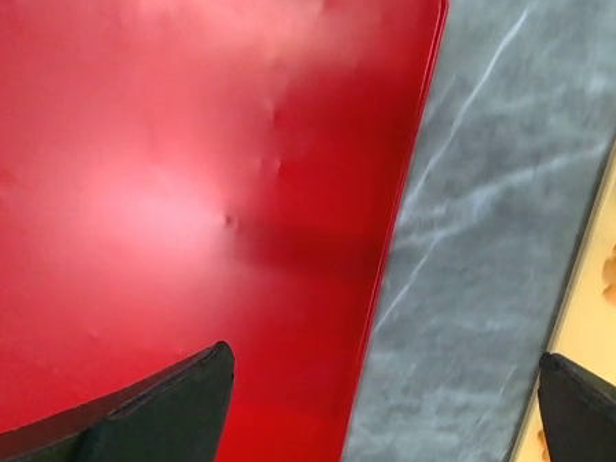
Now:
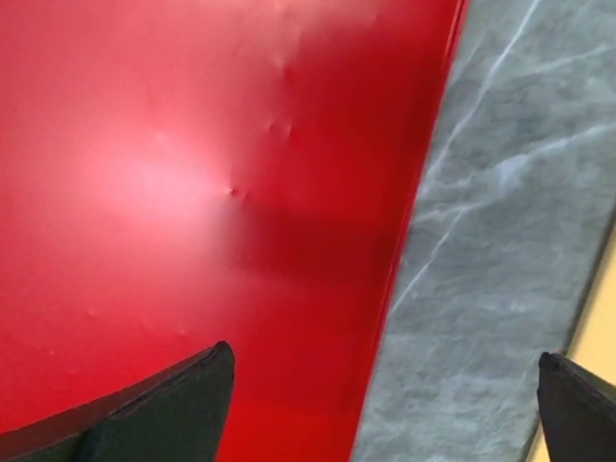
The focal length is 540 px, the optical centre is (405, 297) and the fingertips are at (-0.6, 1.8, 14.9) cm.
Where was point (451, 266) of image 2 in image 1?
[430, 287]
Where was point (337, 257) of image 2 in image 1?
[324, 278]
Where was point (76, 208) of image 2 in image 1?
[83, 238]
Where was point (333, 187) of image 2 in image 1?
[319, 215]
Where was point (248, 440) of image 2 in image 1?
[241, 454]
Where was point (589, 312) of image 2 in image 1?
[559, 329]
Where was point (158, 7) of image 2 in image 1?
[162, 58]
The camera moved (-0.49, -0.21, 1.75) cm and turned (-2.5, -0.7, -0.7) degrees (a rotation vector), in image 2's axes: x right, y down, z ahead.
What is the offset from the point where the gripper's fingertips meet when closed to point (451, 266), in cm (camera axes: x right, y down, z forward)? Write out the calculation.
In image 1: (430, 287)
Lens distortion: small
With the camera's turn undone = (430, 287) rotated by (2.5, 0.7, 0.7) degrees = (437, 264)
Disparity in x = 437 - 451 = -14 px
Pixels from centre = 437 - 405 = 32 px
Depth = (focal length * move right - pixels from centre * move ahead) / disparity = (540 * (-0.49) - 32 * 1.75) / (-14) = (-264.6 - 56) / (-14) = -320.6 / (-14) = 22.9 cm
Right of the camera = (x - centre x) * depth / focal length = (451 - 405) * 22.9 / 540 = 2.0 cm
Down from the camera = (y - centre y) * depth / focal length = (266 - 297) * 22.9 / 540 = -1.3 cm
Offset = (right, down, depth) - fingertips = (2.0, -1.3, 22.9) - (-0.6, 1.8, 14.9) = (2.6, -3.1, 8.0) cm
Between the fingers? no
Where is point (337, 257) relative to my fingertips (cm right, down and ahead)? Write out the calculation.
In image 1: (324, 278)
Lens distortion: small
With the camera's turn undone = (324, 278) rotated by (2.5, 0.7, 0.7) degrees = (331, 253)
Disparity in x = 331 - 337 = -6 px, too small to triangulate
Depth ~ 21.6 cm
Right of the camera = (x - centre x) * depth / focal length = (337 - 405) * 21.6 / 540 = -2.7 cm
Down from the camera = (y - centre y) * depth / focal length = (257 - 297) * 21.6 / 540 = -1.6 cm
Offset = (right, down, depth) - fingertips = (-2.7, -1.6, 21.6) - (-0.6, 1.8, 14.9) = (-2.1, -3.4, 6.7) cm
Between the fingers? no
